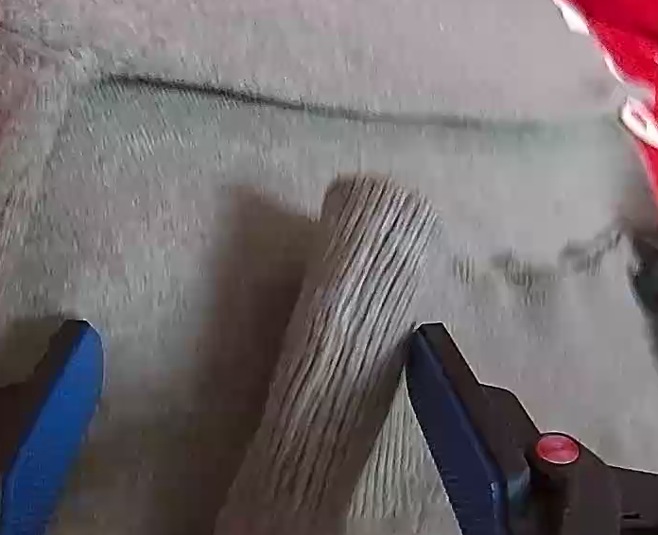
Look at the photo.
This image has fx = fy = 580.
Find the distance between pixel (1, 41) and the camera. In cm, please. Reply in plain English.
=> Depth: 13.2 cm.
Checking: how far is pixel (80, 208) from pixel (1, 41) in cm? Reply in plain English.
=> I'd say 5.6 cm.
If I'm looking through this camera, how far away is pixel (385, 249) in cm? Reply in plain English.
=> Looks like 12.9 cm.
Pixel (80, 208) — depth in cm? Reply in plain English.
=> 12.8 cm from the camera.
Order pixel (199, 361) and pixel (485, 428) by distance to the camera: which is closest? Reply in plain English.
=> That would be pixel (485, 428).
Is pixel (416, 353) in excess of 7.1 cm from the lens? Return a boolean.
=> true
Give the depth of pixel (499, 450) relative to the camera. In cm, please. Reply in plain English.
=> It's roughly 8.5 cm from the lens.
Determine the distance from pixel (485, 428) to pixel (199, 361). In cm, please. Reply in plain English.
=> It's about 6.9 cm.
